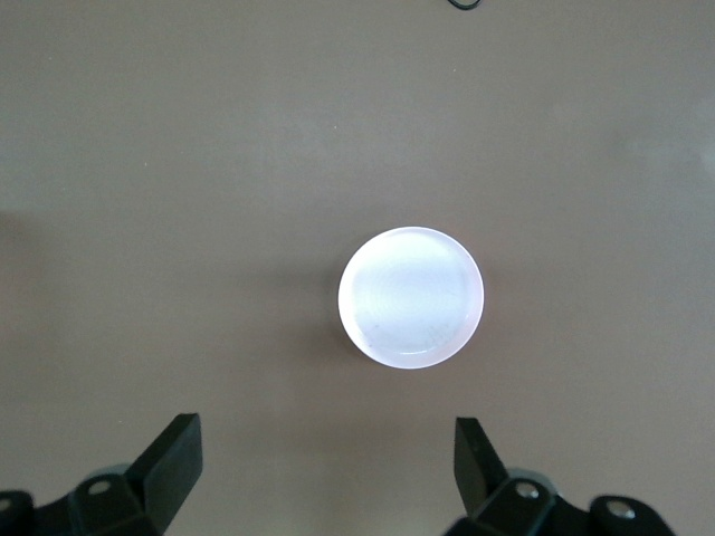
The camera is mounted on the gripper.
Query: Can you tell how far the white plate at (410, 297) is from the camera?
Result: ~56.3 cm
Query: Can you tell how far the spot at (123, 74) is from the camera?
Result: ~52.2 cm
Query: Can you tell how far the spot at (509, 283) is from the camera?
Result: ~56.6 cm
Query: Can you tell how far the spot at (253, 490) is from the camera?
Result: ~60.5 cm
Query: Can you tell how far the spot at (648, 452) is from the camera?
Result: ~60.4 cm
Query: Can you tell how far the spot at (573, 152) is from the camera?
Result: ~54.2 cm
